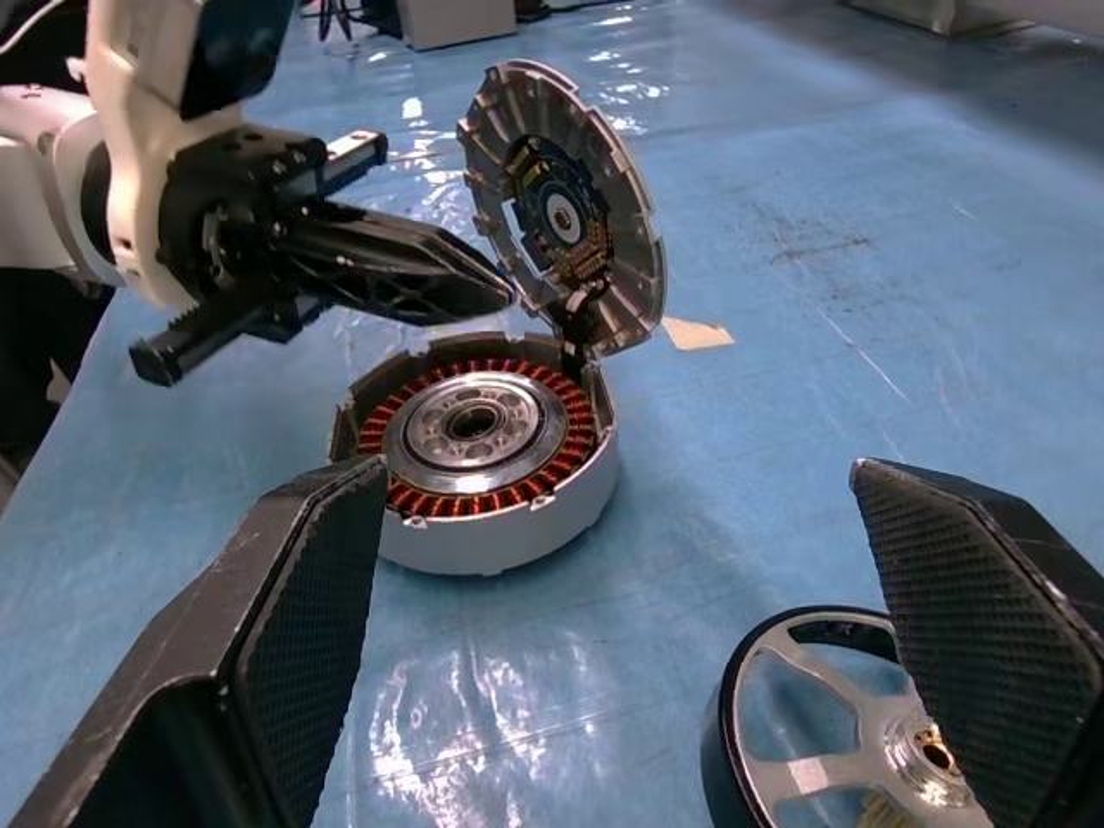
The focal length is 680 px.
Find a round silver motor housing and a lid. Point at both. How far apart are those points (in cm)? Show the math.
Round silver motor housing: pixel (495, 542), depth ≈ 19.0 cm
Lid: pixel (554, 180), depth ≈ 20.0 cm
Offset across the image ≈ 10.6 cm
Depth offset = 20.0 - 19.0 = 1.0 cm
Distance = sqrt(offset across the image^2 + depth offset^2) = sqrt(10.6^2 + 1.0^2) = 10.6 cm
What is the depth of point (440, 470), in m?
0.208
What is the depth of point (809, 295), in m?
0.309
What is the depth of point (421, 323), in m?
0.204
